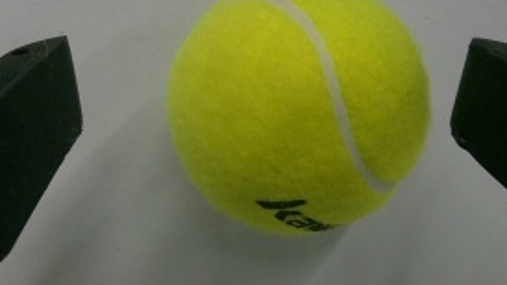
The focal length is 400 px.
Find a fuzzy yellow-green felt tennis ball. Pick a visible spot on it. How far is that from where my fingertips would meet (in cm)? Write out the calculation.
Where the fingertips would meet: at (258, 71), depth ≈ 10.8 cm
Fuzzy yellow-green felt tennis ball: at (298, 104), depth ≈ 7.5 cm
Ahead = object depth − fingertip depth = 7.5 − 10.8 = -3.3 cm
Right of the fingertips ≈ 0.6 cm
Down from the fingertips ≈ 0.8 cm
Straight-line distance = √(ahead² + right² + down²) = √((-3.3)² + 0.6² + 0.8²) = 3.4 cm
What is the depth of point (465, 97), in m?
0.089
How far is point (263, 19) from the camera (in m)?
0.080
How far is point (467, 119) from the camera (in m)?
0.089
